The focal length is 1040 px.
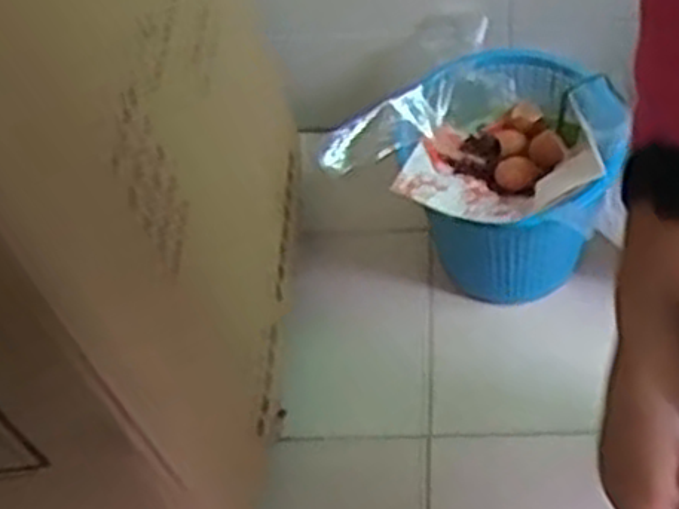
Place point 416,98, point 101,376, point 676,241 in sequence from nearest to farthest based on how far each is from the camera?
point 676,241 < point 101,376 < point 416,98

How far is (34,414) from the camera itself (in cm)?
78.0

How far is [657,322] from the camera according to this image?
1.308 feet

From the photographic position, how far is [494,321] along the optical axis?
1.319 meters

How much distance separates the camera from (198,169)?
1.373 metres

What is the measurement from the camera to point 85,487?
1034 mm

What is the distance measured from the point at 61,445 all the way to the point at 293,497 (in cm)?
43.6

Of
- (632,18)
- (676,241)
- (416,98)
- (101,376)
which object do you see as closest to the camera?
(676,241)

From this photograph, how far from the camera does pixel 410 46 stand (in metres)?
1.411

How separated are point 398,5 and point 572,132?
0.975 ft

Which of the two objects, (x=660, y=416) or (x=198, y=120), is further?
(x=198, y=120)

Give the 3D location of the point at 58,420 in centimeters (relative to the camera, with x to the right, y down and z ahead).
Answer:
(-20.3, 12.1, 78.3)

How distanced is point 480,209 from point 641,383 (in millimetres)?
744

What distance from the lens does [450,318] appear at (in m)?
1.328

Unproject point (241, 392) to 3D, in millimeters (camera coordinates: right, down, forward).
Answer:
(-103, 147, 1124)

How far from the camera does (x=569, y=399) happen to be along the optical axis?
1.230 meters

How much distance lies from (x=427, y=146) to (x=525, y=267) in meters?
0.201

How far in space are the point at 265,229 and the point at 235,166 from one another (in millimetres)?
123

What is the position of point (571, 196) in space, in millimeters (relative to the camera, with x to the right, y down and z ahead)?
(252, -63, 1118)

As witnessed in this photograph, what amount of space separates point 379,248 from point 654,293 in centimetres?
108.2

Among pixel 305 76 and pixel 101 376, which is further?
pixel 305 76

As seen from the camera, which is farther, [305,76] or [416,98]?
[305,76]

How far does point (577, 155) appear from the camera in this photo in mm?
1200
